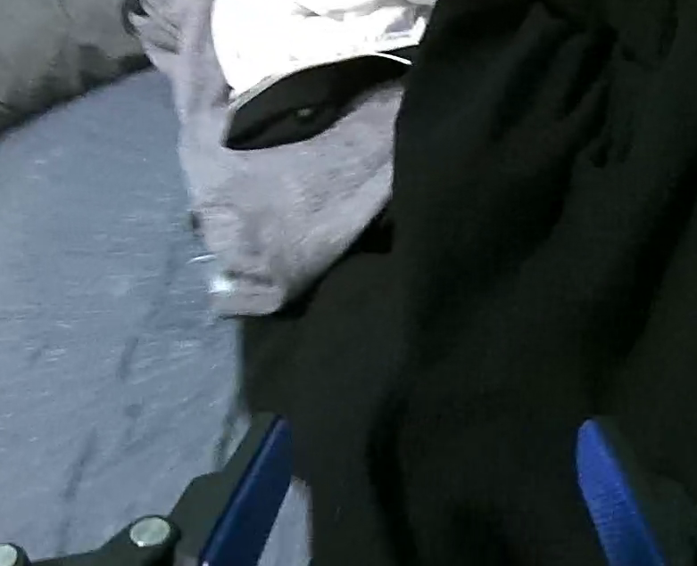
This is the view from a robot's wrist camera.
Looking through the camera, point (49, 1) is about 712 mm away.
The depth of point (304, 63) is 327 mm.
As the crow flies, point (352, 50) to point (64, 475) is 320 mm.
